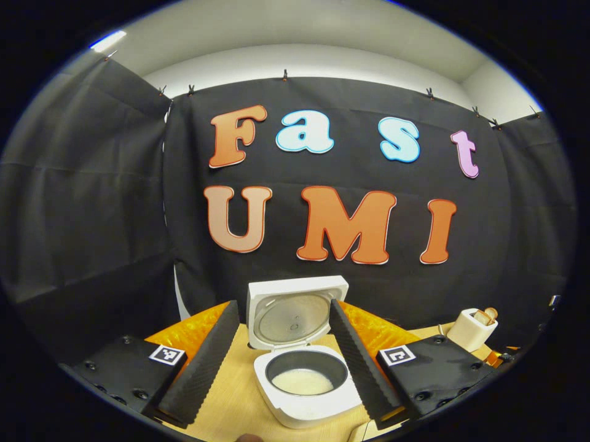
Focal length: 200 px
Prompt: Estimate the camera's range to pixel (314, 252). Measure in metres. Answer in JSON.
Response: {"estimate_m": 0.70}

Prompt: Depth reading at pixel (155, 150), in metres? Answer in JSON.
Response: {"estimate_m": 0.70}

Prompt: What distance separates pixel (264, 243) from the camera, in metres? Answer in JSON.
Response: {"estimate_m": 0.74}

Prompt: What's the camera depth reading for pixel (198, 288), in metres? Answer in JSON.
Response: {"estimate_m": 0.83}

